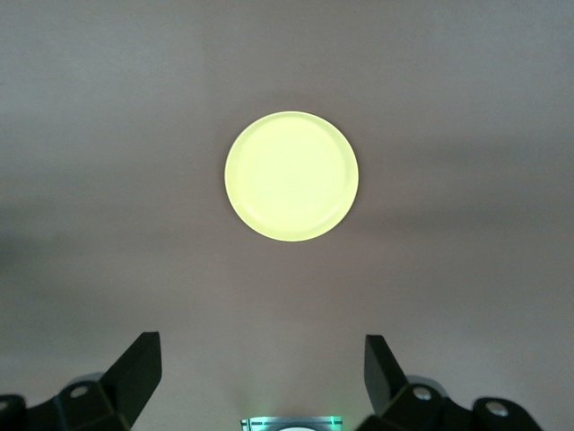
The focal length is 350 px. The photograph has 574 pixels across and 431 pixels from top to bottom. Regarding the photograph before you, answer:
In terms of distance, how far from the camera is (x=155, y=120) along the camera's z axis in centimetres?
47.9

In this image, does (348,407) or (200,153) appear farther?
(348,407)

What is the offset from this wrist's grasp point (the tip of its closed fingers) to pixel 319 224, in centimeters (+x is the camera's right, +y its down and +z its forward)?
(5.6, -4.8, 35.3)

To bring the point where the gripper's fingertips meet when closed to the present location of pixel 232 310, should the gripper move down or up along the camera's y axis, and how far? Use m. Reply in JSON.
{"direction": "down", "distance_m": 0.096}

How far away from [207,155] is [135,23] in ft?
0.611

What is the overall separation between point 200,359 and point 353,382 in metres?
0.279

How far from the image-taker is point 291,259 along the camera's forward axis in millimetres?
545

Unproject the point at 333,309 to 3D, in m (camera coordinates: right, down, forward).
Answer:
(0.072, 0.152, 0.572)

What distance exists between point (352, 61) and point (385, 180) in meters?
0.167

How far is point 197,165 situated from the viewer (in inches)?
19.61

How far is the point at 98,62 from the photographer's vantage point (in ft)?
1.494

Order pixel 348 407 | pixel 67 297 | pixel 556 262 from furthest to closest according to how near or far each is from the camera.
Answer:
pixel 348 407 → pixel 67 297 → pixel 556 262

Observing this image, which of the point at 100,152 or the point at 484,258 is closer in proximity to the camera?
the point at 100,152

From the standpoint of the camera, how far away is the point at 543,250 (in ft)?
1.726

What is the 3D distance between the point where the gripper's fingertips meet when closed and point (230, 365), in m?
0.508

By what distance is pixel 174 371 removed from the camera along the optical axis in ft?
2.056

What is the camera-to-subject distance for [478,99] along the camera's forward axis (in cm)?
45.7

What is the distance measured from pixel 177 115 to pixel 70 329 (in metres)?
0.427

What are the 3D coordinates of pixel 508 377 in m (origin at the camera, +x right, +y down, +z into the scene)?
(0.388, 0.284, 0.607)

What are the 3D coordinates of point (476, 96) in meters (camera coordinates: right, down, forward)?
(0.248, -0.159, 0.456)

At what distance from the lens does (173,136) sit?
486mm

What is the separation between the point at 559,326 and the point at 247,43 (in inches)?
25.77

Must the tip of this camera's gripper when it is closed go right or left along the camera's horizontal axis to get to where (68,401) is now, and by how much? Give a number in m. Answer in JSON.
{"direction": "left", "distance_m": 0.054}

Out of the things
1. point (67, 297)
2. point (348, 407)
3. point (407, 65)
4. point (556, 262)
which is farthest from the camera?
point (348, 407)

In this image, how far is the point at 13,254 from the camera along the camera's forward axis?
1.820 feet

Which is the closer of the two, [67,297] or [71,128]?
[71,128]

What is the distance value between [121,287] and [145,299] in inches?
1.71
